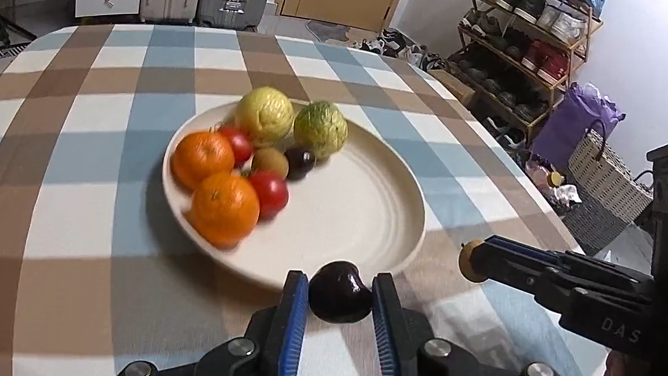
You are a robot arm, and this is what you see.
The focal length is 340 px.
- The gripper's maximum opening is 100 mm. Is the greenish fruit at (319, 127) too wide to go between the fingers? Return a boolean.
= false
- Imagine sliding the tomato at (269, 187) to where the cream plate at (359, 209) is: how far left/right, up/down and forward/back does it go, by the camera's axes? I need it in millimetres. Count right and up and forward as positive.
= [63, -17, 51]
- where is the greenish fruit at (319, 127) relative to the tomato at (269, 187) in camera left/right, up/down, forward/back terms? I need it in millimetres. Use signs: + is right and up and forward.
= [30, 51, 53]
